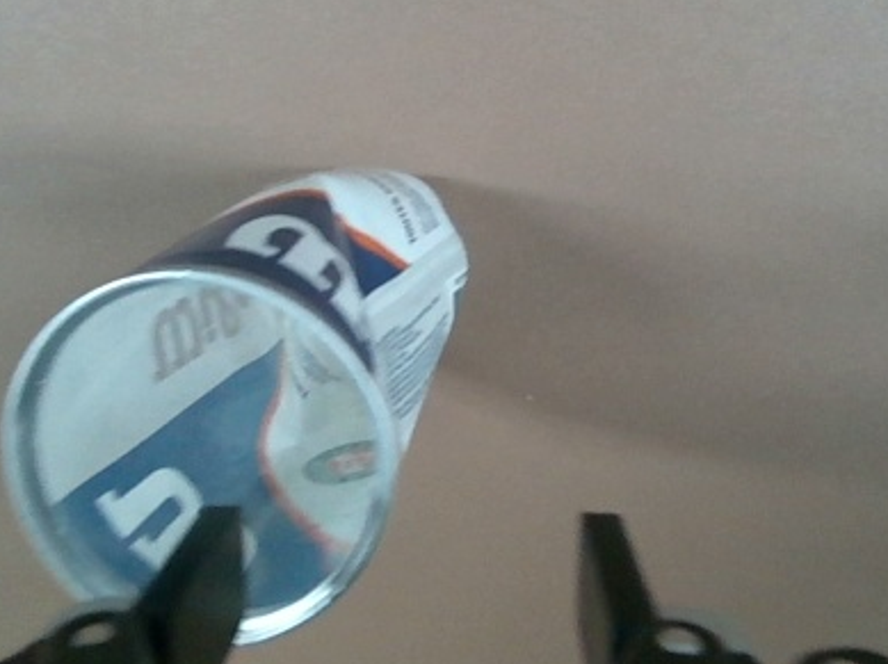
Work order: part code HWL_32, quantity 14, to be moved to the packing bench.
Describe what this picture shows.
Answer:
A cylindrical container with a metal rim and a blue, white and orange printed design lies on a plain tan surface, with two dark gripper fingers at the bottom edge.
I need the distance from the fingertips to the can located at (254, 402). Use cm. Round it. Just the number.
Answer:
6
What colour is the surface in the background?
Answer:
The surface in the background is a plain brownish tan.
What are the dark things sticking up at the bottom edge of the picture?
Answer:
They appear to be the two fingers of a gripper.
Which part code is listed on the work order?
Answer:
The part code listed is HWL_32.
